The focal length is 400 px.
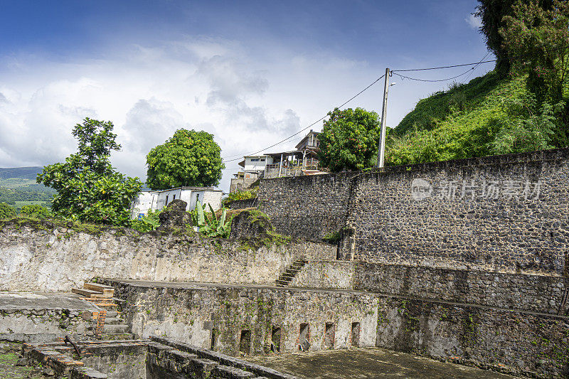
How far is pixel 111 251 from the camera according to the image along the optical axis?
1093cm

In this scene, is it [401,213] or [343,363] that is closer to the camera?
[343,363]

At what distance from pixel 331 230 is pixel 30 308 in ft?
45.2

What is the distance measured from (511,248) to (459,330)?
3.69 m

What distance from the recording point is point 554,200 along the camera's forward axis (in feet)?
42.3

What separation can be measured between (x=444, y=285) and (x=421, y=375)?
433 centimetres

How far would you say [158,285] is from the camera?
967 cm

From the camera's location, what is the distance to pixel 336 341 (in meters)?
12.7

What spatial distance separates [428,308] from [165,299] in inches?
325

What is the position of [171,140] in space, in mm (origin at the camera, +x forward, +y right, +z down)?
(43500, -12429, -5377)

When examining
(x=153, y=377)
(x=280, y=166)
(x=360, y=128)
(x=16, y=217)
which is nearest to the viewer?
(x=153, y=377)

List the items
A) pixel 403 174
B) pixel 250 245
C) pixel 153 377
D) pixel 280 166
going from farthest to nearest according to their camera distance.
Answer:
pixel 280 166, pixel 403 174, pixel 250 245, pixel 153 377

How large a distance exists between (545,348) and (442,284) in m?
3.69

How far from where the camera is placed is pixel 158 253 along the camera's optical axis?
39.0 ft

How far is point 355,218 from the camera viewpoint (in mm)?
18266

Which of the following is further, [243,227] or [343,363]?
[243,227]

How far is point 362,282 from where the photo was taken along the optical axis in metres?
16.0

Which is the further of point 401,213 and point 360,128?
point 360,128

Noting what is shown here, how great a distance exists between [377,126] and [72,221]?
21.0 m

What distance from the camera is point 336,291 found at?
1338cm

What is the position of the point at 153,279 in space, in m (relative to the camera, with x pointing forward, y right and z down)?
(11.72, -3.85, 2.65)

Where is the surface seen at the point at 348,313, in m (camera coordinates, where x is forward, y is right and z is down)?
(13.09, 2.10, 4.08)

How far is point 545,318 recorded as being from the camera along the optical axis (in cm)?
1062
